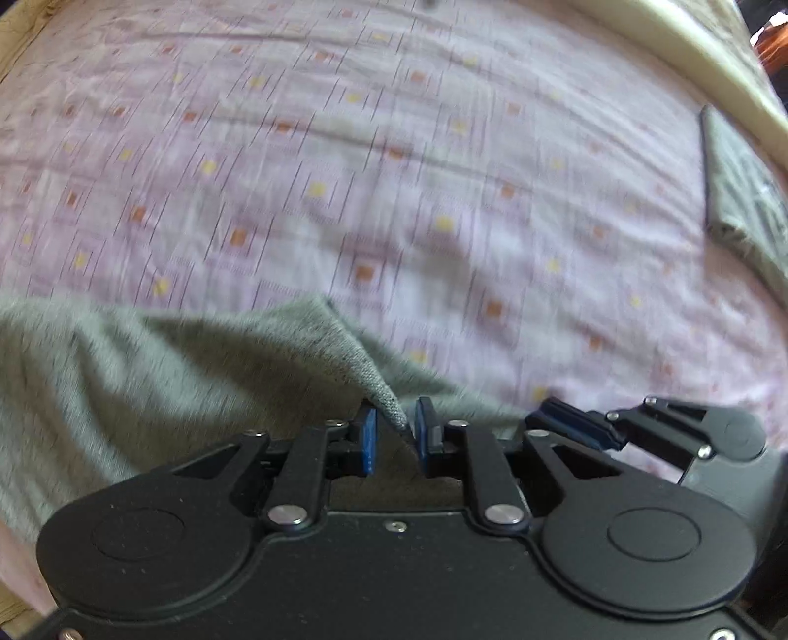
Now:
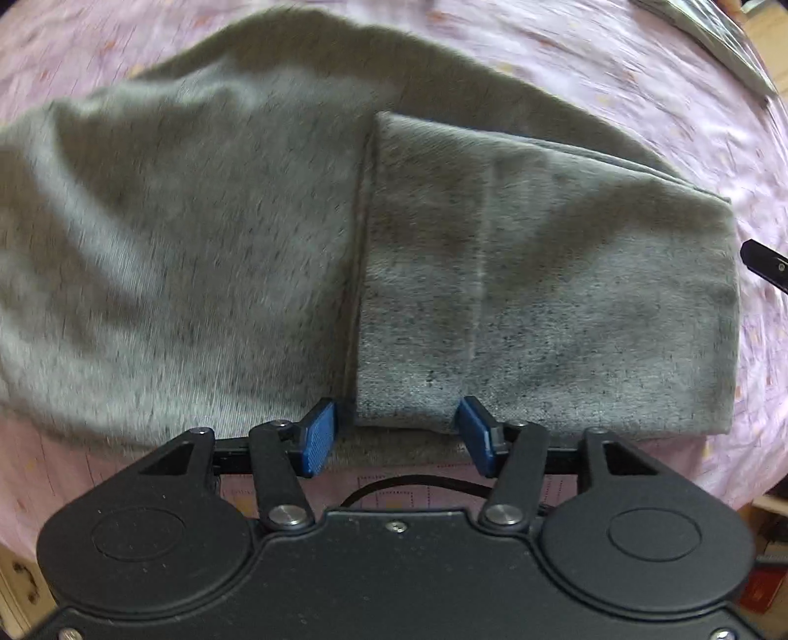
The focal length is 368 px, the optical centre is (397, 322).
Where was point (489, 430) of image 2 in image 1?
on the gripper
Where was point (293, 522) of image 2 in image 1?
on the gripper
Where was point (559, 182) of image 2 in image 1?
hidden
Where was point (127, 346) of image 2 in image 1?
hidden
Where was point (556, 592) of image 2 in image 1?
on the gripper
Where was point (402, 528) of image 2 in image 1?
on the gripper
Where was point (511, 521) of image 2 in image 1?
on the gripper
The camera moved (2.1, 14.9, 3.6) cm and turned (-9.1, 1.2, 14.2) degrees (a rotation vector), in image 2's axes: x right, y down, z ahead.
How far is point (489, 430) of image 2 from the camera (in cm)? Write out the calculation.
Match in image 1: it moves with the camera, so can't triangulate
Depth by eye ≈ 10.2 cm
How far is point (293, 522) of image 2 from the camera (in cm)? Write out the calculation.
Match in image 1: it moves with the camera, so can't triangulate
Depth by eye ≈ 5.8 cm
